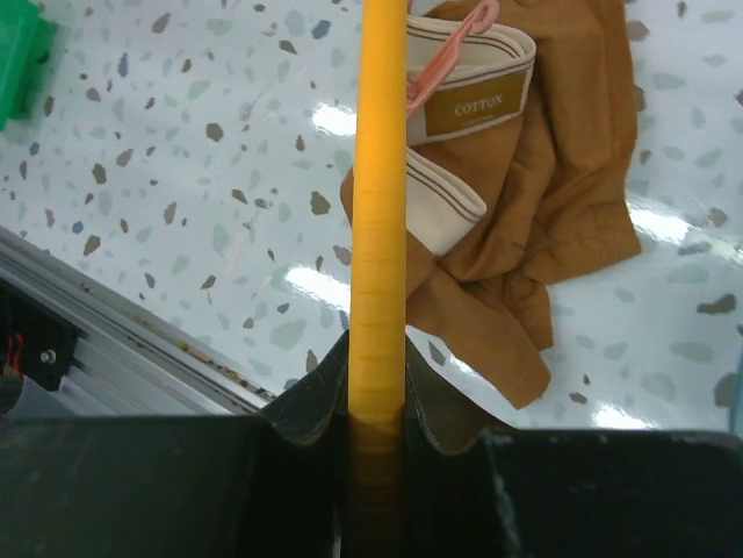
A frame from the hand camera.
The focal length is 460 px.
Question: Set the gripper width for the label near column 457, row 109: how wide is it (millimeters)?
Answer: 22 mm

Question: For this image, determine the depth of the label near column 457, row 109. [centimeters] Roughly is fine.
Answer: 25 cm

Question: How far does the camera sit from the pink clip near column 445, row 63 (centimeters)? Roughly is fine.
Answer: 23 cm

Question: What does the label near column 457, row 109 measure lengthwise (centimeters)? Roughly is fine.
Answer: 5 cm

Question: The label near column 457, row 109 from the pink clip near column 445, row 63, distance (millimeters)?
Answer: 26 mm

